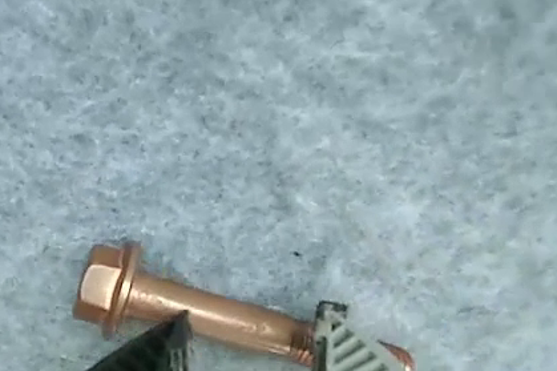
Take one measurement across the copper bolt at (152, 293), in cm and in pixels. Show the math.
Physical size ~ 3.6 cm
Opposite edges: (79, 283), (282, 313)
Size in the image = sqrt((282 - 79)**2 + (313 - 283)**2) = 205 px
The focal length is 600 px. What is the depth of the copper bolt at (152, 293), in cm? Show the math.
Distance from the camera = focal length * physical size / size in the image = 600 * 3.6 / 205 = 10.5 cm
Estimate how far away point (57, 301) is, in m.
0.108
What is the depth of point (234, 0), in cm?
7.6
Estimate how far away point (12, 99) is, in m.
0.086
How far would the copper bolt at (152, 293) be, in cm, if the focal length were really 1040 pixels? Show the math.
Distance from the camera = focal length * physical size / size in the image = 1040 * 3.6 / 205 = 18.3 cm
